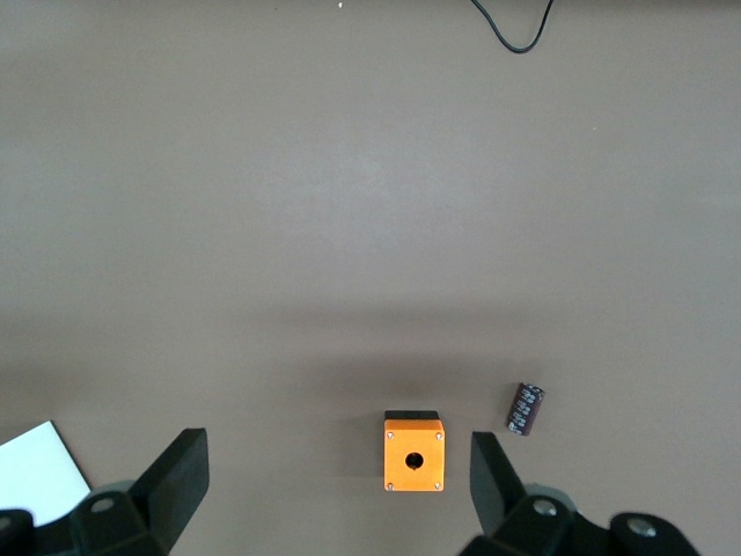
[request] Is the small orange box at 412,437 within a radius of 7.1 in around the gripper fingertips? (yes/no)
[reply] no
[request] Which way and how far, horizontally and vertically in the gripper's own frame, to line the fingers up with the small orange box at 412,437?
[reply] 2.4 in to the right and 6.7 in down
